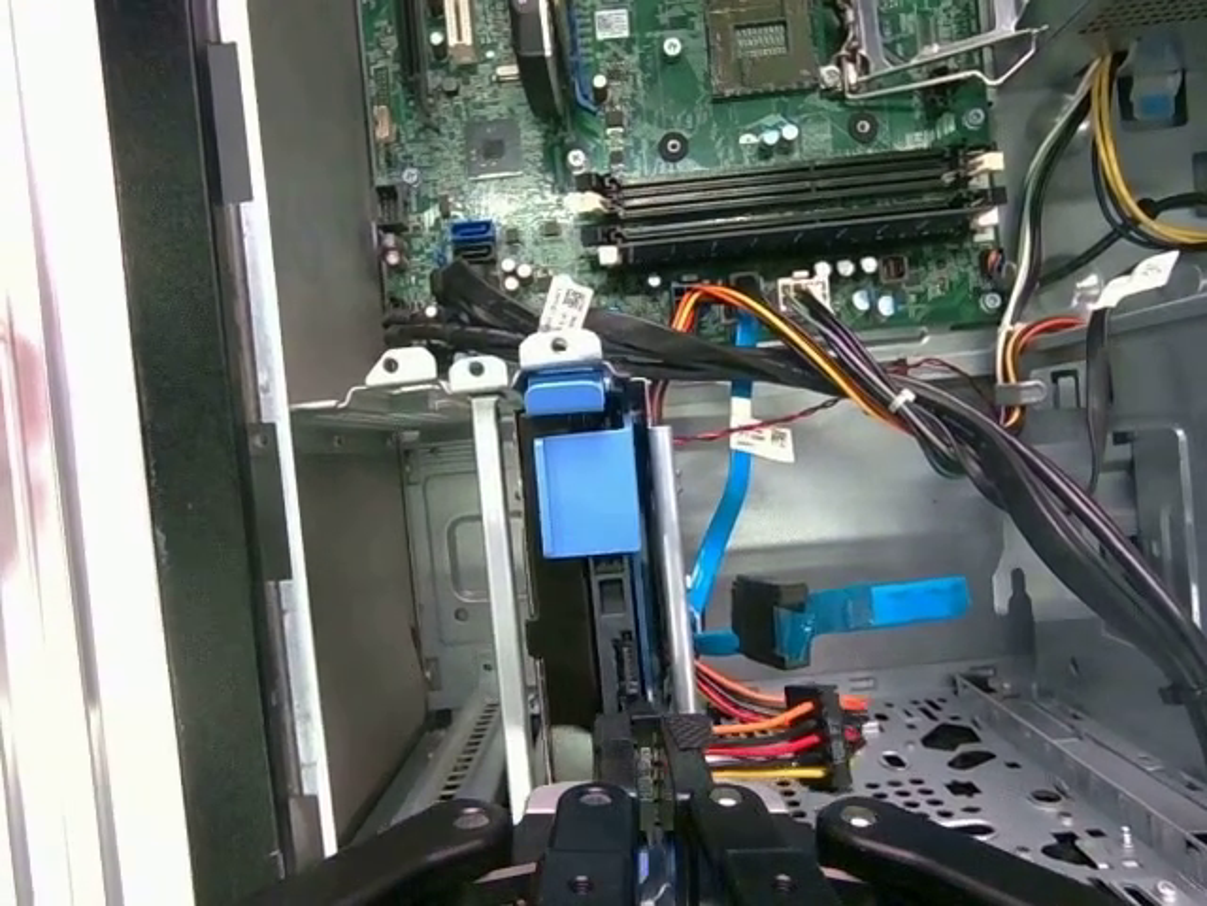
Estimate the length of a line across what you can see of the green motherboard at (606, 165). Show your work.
Real size ≈ 22.5 cm
Opposite edges: (374, 165), (951, 165)
Size in the image = 951 − 374 = 577 px
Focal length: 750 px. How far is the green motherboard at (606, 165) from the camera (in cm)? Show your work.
Distance from the camera = focal length × real size / size in the image = 750 × 22.5 / 577 = 29.2 cm
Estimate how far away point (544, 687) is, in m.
0.165
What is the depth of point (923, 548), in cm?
31.3
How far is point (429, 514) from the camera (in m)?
0.314
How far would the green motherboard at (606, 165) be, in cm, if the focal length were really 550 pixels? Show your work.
Distance from the camera = focal length × real size / size in the image = 550 × 22.5 / 577 = 21.4 cm
